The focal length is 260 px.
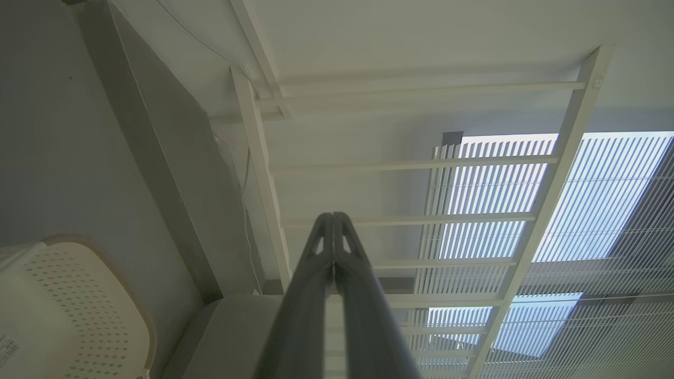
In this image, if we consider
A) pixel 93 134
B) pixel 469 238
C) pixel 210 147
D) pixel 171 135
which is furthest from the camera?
pixel 469 238

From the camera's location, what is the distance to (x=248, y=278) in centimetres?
108.3

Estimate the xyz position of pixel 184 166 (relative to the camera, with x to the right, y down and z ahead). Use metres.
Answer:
(-0.419, -0.092, 0.683)

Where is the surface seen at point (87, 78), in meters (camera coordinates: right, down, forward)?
(-0.516, -0.249, 0.491)

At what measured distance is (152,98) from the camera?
0.571 meters

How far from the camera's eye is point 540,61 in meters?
0.631

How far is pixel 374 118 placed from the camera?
898 millimetres

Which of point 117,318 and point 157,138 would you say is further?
point 157,138

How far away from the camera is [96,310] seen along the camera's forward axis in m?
0.412

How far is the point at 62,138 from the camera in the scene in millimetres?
441

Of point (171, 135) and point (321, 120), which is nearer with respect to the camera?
point (171, 135)

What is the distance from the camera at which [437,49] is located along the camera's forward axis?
1.972 ft

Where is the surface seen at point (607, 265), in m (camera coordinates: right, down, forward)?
(1.422, 0.349, 1.293)

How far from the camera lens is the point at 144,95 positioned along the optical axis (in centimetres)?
54.6

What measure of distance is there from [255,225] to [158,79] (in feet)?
2.426

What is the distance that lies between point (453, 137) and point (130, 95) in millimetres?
1012

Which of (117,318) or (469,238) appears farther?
(469,238)

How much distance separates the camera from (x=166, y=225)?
703 millimetres

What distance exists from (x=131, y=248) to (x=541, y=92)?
1.191 m

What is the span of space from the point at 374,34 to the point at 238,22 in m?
0.289

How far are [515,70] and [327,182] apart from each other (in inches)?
29.04

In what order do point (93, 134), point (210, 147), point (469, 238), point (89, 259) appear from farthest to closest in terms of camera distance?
point (469, 238)
point (210, 147)
point (93, 134)
point (89, 259)

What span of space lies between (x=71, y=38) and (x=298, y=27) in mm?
446
